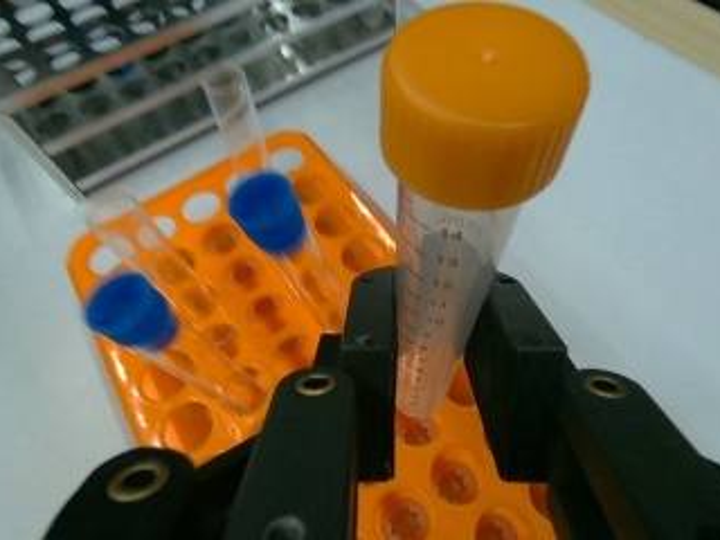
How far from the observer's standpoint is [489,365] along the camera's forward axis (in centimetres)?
8.5

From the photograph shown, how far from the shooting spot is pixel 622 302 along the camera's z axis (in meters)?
0.233

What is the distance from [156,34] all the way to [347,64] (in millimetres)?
133

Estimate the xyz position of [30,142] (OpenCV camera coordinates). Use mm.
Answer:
(-172, -66, 261)

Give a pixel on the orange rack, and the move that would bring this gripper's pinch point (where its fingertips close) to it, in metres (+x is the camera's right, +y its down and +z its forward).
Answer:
(147, 424), offset (-0.090, 0.048, 0.065)

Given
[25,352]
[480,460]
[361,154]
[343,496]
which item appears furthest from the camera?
[361,154]

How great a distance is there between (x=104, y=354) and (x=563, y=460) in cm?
18.0

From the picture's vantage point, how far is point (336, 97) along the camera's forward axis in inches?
12.96

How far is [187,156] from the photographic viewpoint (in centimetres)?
31.3

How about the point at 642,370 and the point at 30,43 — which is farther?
the point at 30,43

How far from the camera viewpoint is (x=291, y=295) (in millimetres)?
197

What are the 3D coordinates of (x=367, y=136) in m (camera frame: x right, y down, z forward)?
(0.005, -0.084, 0.309)

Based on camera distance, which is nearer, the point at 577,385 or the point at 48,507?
the point at 577,385

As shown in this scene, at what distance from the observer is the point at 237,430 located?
0.567 ft

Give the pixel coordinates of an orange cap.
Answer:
(482, 102)

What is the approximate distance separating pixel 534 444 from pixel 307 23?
29.8cm

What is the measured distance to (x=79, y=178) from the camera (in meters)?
0.294

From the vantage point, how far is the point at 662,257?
24.3 cm

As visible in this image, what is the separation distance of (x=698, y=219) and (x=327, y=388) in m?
0.266
